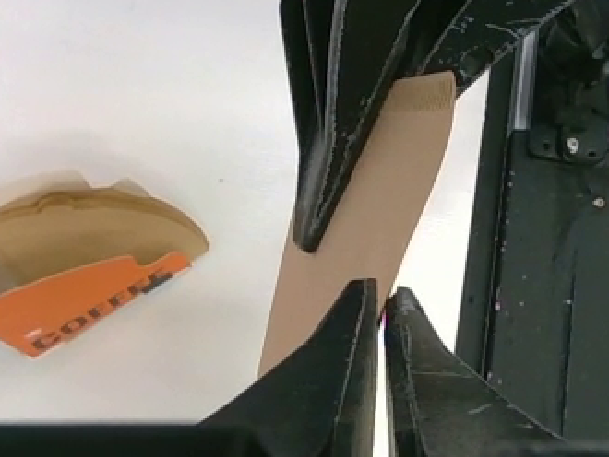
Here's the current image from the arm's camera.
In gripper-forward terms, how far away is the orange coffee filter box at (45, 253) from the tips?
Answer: 0.183 m.
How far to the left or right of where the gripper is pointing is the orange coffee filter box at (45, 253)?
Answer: Just about 0.205 m left.
